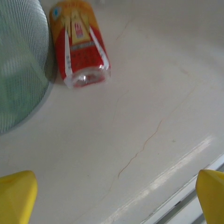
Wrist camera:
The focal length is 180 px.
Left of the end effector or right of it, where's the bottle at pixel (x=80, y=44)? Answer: Left
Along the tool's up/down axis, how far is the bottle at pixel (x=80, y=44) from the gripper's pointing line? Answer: Up: 5.1cm
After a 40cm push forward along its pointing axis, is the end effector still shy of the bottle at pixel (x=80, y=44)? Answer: Nope
